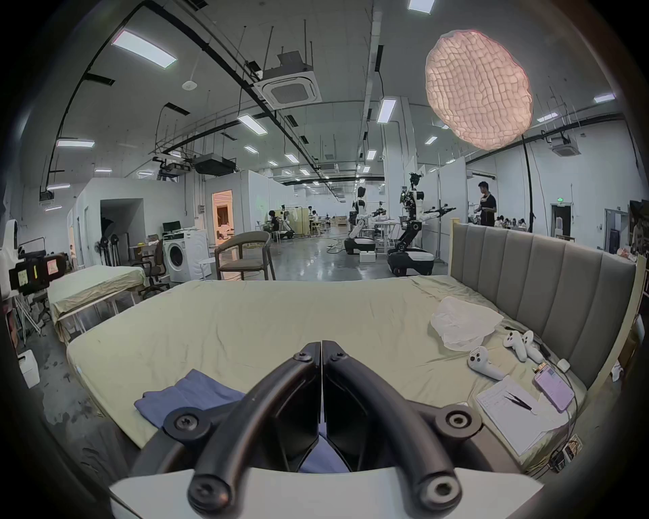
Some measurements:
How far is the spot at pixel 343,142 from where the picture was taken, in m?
7.64 metres.
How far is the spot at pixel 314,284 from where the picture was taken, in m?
1.15 metres.
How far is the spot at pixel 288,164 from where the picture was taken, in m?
7.78 metres.
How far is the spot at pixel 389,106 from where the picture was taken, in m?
3.22 metres.
